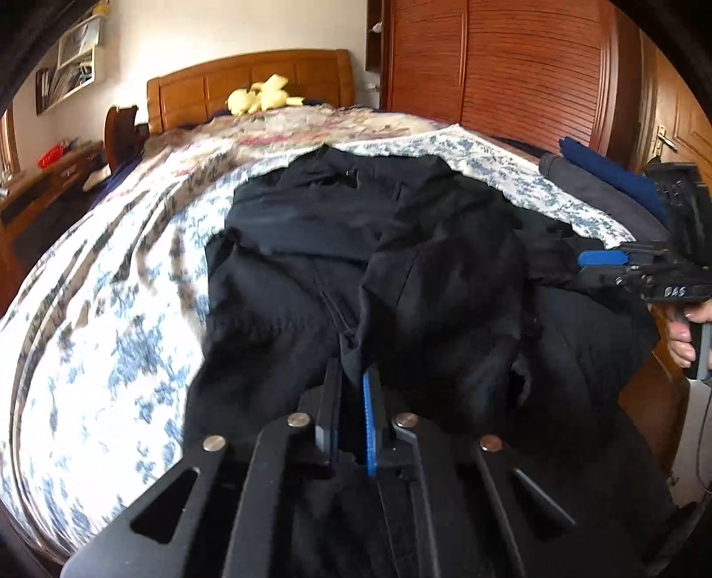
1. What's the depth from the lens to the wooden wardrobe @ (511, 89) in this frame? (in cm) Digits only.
70.3
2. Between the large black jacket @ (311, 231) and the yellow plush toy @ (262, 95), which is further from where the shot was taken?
yellow plush toy
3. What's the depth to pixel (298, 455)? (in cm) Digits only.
6.5
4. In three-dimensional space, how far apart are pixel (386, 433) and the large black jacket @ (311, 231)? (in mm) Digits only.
231
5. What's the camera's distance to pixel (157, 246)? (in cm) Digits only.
30.6
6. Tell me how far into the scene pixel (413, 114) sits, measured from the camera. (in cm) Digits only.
131.3
